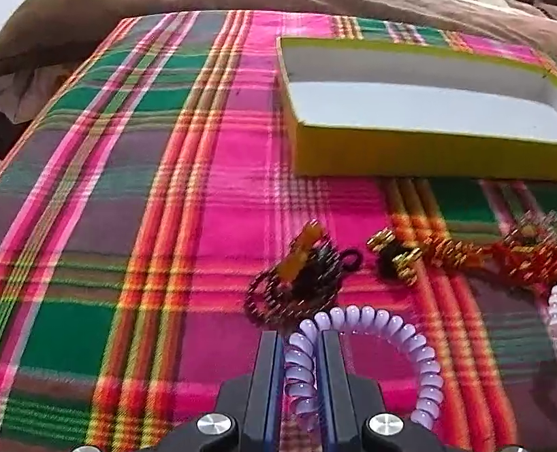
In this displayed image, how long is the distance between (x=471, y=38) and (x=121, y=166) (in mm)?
473

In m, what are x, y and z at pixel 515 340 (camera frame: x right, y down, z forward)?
(0.105, 0.051, 0.160)

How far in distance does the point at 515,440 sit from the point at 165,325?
0.479 ft

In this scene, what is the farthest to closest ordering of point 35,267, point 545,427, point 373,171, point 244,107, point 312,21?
point 312,21, point 244,107, point 373,171, point 35,267, point 545,427

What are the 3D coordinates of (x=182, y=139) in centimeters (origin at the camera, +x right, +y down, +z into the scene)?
(-6.1, -5.5, 25.7)

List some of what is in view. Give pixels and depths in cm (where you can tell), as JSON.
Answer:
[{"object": "yellow-green box", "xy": [443, 160], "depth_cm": 23.0}, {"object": "dark bead bracelet", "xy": [305, 277]}, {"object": "purple spiral bracelet", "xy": [402, 337]}]

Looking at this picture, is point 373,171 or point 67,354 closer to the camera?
point 67,354

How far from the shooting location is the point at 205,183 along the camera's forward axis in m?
0.23

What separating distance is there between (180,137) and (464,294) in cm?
19.0

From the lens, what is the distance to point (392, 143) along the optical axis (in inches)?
8.65

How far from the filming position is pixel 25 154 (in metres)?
0.24

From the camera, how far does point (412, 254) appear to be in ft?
0.59

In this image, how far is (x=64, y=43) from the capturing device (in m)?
0.69

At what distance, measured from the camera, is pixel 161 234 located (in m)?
0.20

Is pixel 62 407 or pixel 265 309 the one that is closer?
pixel 62 407

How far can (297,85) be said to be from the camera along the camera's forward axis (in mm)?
319

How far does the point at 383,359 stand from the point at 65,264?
5.86 inches

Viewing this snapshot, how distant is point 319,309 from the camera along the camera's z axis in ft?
0.55
